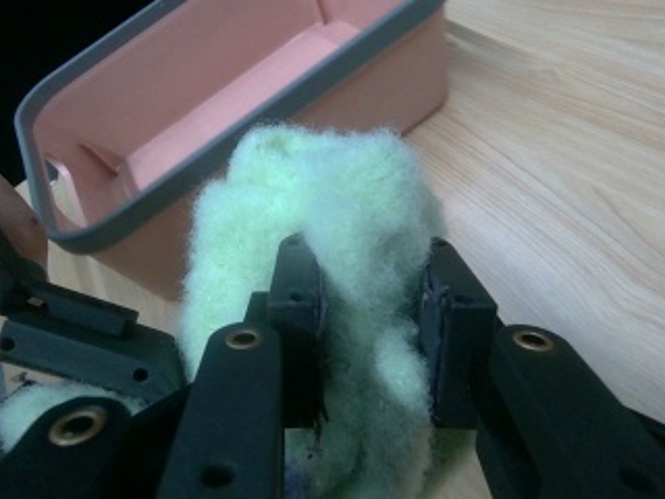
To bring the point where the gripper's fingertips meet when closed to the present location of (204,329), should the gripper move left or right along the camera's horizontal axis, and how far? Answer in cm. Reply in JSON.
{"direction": "left", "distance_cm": 3.0}

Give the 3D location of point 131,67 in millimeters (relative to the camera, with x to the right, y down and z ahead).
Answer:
(-158, -143, 347)

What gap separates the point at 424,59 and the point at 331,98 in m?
0.065

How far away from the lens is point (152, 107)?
37.3 centimetres

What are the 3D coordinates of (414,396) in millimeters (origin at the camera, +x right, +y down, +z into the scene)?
(14, 26, 80)

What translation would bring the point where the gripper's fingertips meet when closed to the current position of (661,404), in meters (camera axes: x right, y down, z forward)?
(0.126, 0.053, 0.070)

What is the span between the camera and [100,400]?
0.190 feet

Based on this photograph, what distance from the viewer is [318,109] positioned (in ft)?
0.797

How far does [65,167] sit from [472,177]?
280 millimetres

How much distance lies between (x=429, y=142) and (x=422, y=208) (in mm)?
207

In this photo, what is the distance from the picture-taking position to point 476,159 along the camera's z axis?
0.897 ft

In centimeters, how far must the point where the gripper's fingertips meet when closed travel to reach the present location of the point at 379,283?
2.6

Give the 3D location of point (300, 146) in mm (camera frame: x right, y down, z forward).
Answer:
(-7, -22, 98)

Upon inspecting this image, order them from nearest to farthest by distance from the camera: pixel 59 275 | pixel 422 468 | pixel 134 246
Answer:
1. pixel 422 468
2. pixel 134 246
3. pixel 59 275

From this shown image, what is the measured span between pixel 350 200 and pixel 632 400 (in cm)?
16.8

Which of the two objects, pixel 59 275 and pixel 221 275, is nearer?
pixel 221 275

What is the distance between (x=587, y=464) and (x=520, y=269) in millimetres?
194

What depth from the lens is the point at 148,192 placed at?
21.5 centimetres

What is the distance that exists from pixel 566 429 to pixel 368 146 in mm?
64

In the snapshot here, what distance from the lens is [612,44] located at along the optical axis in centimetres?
28.8

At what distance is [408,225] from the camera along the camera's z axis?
93mm

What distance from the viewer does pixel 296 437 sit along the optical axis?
7.9cm

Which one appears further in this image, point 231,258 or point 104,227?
point 104,227

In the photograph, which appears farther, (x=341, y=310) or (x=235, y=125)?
(x=235, y=125)

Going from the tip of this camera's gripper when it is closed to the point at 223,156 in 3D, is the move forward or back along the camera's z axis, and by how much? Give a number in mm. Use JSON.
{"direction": "forward", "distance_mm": 110}

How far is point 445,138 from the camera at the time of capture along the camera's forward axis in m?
0.291

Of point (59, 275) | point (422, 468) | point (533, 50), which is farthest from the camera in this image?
point (59, 275)
